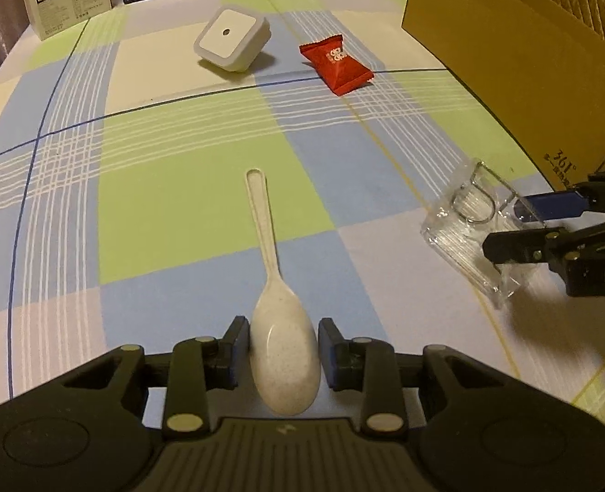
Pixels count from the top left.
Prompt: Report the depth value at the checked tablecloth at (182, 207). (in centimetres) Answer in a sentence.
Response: The checked tablecloth at (182, 207) appears at a camera distance of 21.0 centimetres.

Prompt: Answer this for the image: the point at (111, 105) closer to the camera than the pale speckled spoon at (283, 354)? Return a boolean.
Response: False

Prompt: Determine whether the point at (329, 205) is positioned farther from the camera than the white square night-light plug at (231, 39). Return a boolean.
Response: False

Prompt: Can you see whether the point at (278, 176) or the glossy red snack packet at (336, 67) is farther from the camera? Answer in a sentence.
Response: For the point at (278, 176) versus the glossy red snack packet at (336, 67), the deeper object is the glossy red snack packet at (336, 67).

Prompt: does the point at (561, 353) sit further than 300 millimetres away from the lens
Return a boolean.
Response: False

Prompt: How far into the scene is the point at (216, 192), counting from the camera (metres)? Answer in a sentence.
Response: The point at (216, 192) sits 0.219 metres from the camera.

